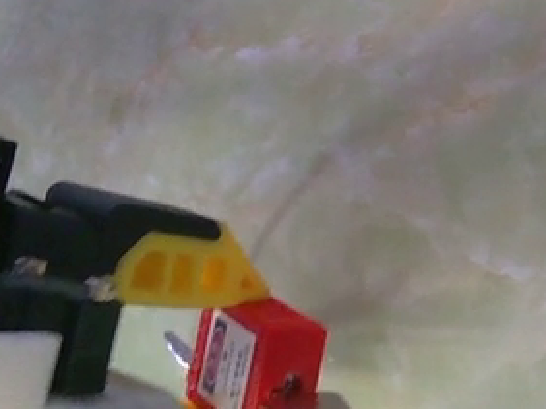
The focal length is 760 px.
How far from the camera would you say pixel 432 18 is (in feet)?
0.855

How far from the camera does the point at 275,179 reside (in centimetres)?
30.2

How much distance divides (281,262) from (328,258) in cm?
2.2

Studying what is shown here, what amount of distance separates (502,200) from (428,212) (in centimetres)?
2.8

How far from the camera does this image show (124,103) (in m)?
0.372

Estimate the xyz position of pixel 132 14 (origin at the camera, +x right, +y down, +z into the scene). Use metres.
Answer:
(-0.067, -0.092, 0.377)

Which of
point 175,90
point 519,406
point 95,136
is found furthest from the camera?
point 95,136

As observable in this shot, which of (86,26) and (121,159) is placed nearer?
(121,159)

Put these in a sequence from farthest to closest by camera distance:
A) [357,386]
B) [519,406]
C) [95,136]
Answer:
1. [95,136]
2. [357,386]
3. [519,406]

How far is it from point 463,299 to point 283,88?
0.116m

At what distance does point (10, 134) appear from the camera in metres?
0.435

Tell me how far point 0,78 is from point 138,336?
0.190 metres

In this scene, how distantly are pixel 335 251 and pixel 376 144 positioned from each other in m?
0.042

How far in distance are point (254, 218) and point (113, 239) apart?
0.385 ft

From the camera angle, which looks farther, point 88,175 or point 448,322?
point 88,175

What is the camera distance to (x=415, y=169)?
259 mm

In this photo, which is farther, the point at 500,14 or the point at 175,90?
the point at 175,90

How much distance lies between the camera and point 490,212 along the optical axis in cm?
23.8

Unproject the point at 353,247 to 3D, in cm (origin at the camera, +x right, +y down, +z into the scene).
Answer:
(2.9, 1.5, 27.3)

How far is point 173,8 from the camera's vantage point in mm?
358

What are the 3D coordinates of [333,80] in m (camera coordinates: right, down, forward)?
(0.024, -0.048, 0.288)

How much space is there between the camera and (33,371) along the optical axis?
163mm

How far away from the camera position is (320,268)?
282 mm
